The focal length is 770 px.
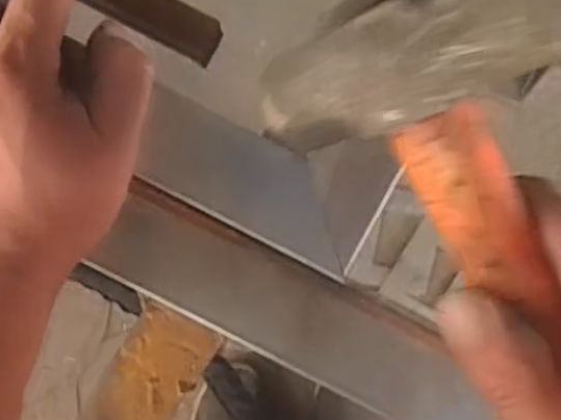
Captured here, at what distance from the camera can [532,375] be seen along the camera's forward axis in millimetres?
243

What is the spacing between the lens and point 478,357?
0.25 metres

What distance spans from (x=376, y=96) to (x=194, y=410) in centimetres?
98.4

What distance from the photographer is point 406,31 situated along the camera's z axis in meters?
0.23

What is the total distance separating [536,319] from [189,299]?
0.15 meters

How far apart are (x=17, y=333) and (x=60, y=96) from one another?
0.09 meters

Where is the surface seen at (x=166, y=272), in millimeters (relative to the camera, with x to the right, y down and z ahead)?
(-51, 28, 337)

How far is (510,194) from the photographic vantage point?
253 mm

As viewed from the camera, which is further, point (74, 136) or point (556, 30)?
point (74, 136)

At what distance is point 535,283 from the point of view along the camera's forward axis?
0.25 meters

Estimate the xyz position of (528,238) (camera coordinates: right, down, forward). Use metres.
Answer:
(0.078, 0.009, 0.254)

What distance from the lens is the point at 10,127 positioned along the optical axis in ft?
0.91

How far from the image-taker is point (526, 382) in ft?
0.80

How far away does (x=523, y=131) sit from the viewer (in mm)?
1168

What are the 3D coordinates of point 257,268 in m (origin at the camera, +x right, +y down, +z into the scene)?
(-0.011, 0.026, 0.339)

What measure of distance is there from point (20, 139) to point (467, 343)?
0.17 metres

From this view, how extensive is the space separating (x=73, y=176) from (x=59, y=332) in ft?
3.05

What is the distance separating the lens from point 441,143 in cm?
24.6

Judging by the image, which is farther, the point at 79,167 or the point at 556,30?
the point at 79,167
